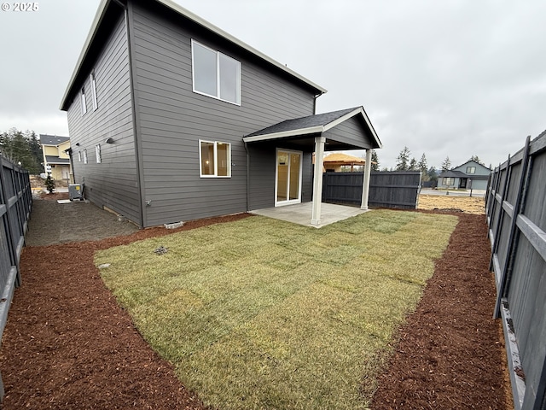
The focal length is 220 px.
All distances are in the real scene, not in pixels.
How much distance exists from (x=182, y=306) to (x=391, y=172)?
10151 millimetres

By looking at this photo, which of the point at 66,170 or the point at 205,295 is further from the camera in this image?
the point at 66,170

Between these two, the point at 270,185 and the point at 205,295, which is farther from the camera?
the point at 270,185

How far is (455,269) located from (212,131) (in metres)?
6.83

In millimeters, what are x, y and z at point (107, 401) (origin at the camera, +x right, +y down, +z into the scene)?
(-1077, 1271, 1449)

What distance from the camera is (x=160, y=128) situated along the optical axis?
595 centimetres

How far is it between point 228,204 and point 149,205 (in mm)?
2499

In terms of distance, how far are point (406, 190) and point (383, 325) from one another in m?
9.15

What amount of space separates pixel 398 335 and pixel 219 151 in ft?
22.3

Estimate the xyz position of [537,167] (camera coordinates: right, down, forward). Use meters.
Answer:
(2.23, -0.31, 1.88)

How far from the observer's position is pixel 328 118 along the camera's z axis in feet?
22.3

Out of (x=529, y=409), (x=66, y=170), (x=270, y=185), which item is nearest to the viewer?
(x=529, y=409)

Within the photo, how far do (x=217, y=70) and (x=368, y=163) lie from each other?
21.1ft

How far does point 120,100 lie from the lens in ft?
20.2

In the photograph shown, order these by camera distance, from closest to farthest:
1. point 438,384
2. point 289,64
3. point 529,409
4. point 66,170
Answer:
1. point 529,409
2. point 438,384
3. point 289,64
4. point 66,170

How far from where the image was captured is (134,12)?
5.18 metres

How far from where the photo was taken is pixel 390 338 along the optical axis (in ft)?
6.73

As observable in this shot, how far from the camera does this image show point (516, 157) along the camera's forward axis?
9.93 feet

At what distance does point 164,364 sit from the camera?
1744 mm

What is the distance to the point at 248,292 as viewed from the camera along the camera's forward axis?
2.85 m

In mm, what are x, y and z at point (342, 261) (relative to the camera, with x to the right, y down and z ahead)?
(1211, 988, 3887)

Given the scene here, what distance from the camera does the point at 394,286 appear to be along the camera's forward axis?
120 inches

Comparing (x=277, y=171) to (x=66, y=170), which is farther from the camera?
(x=66, y=170)
